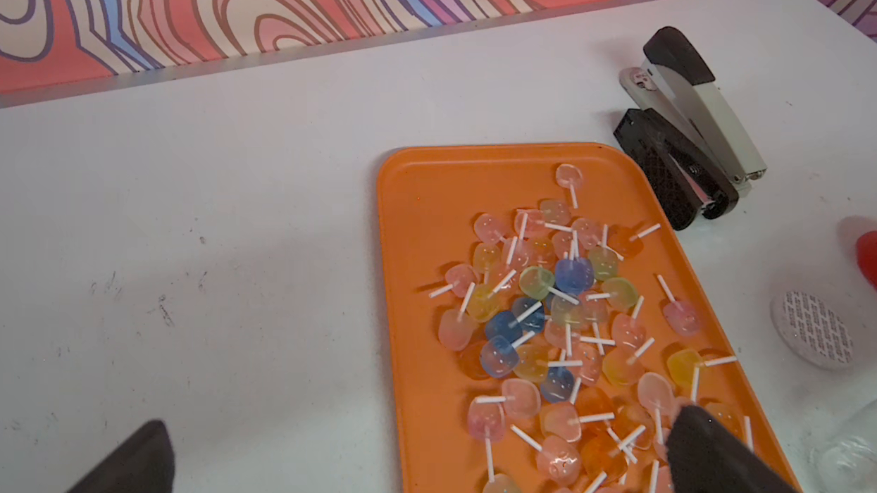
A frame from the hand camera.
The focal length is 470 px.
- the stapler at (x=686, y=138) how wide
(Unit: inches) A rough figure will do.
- 4 inches
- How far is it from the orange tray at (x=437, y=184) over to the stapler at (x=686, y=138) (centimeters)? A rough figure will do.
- 22 centimeters
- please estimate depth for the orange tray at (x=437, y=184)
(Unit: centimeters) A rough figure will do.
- 37 centimeters
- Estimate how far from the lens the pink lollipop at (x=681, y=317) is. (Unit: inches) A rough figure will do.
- 13 inches
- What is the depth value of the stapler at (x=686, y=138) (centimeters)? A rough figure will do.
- 40 centimeters
